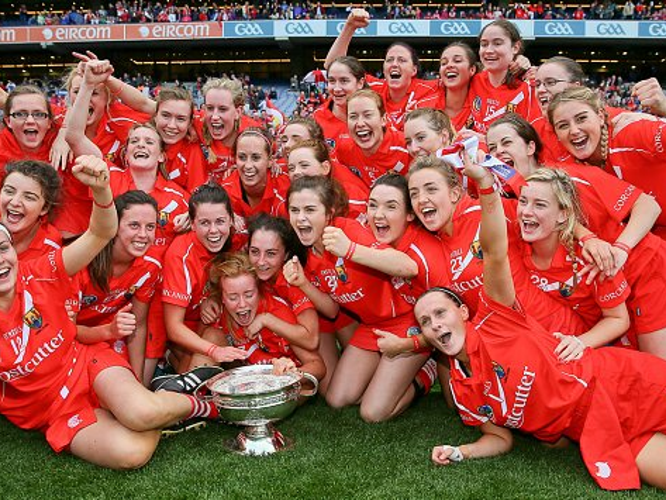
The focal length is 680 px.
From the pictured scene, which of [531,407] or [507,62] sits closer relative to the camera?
[531,407]

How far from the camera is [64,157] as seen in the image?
4.35m

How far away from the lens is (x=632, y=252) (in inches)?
142

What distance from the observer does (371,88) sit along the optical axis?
570cm

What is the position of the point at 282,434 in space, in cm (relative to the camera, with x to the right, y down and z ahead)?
(-29, 106, 390)

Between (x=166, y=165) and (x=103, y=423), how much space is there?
2.27m

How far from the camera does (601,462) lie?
308cm

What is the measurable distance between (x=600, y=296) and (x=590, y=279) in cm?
15

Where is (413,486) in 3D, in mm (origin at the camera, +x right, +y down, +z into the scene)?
(370, 1090, 3128)

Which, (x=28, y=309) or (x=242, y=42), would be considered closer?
(x=28, y=309)

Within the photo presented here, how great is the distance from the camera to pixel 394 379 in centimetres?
417

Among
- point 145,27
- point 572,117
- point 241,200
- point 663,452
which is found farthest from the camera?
point 145,27

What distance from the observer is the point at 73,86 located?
15.8 ft

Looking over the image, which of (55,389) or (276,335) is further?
(276,335)

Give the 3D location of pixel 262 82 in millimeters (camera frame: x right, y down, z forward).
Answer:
(-3627, -8636, 35008)

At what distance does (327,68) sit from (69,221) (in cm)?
245

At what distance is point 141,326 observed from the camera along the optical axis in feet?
14.2

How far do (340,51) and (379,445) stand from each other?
359cm

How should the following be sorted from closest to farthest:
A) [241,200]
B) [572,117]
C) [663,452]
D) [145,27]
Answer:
1. [663,452]
2. [572,117]
3. [241,200]
4. [145,27]

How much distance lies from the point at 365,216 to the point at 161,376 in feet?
5.61

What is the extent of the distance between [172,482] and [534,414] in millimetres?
1738

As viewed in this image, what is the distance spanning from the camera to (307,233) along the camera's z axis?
4110mm

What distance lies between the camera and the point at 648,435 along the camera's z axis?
3097 millimetres
